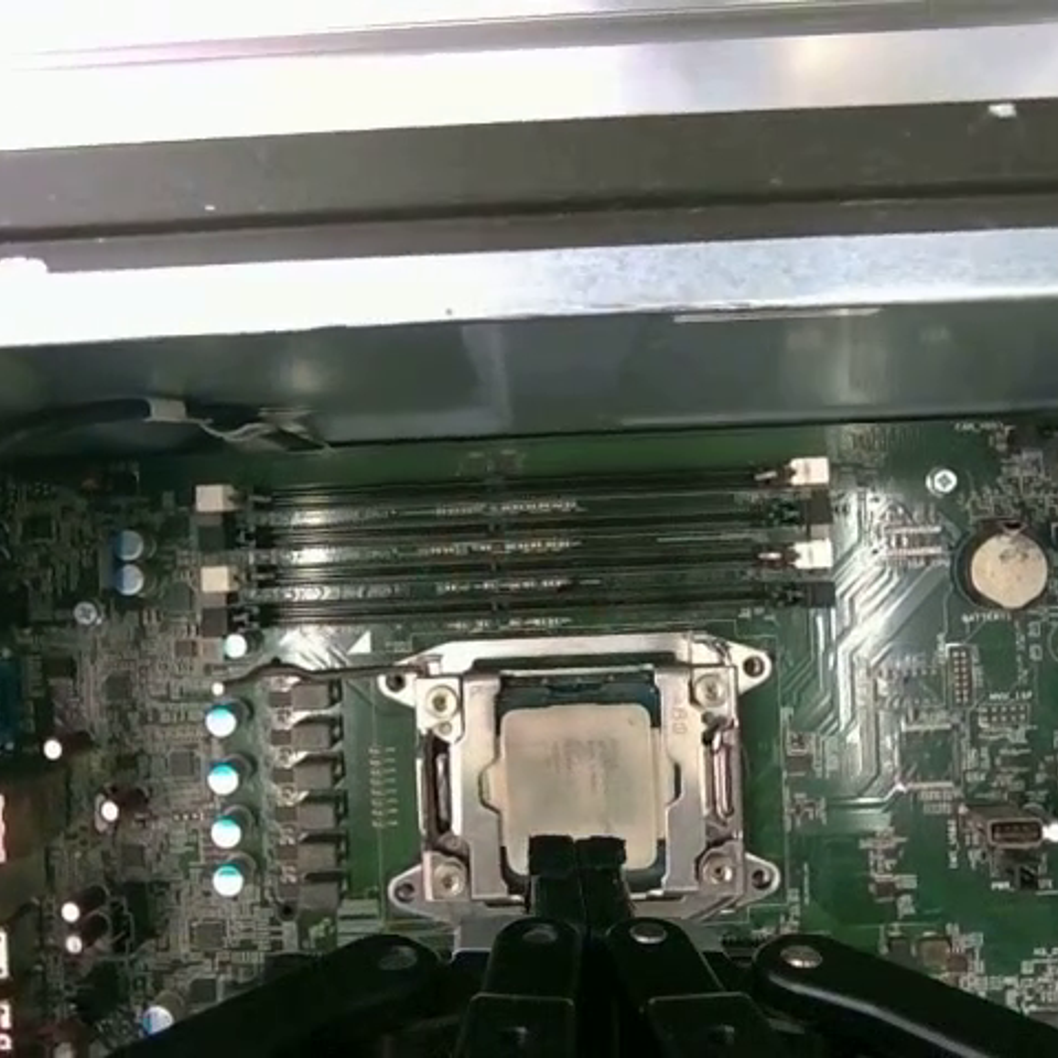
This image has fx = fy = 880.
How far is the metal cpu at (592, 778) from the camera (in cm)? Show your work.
True size ≈ 8.3 cm
Endpoints: (418, 784), (742, 773)
Size in pixels = √((742 − 418)² + (784 − 773)²) = 324 px
Depth = focal length × true size / size in pixels = 880 × 8.3 / 324 = 22.5 cm
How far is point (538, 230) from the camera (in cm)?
8.2
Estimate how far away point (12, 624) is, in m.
0.226
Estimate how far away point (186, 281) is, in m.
0.083
